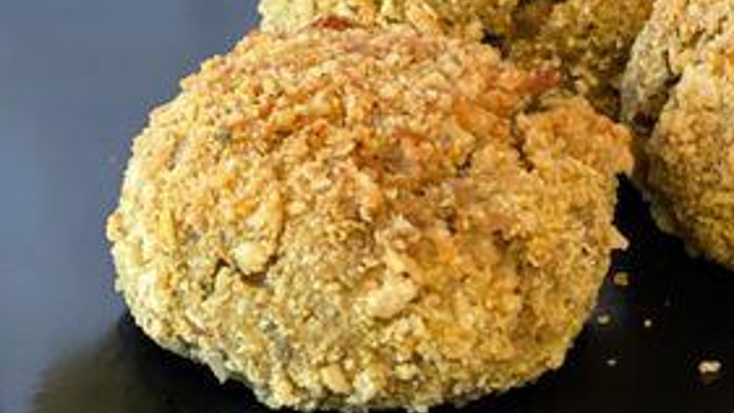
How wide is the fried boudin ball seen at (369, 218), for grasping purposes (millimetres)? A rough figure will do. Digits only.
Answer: 60
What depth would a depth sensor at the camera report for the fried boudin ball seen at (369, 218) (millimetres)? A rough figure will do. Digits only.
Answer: 398
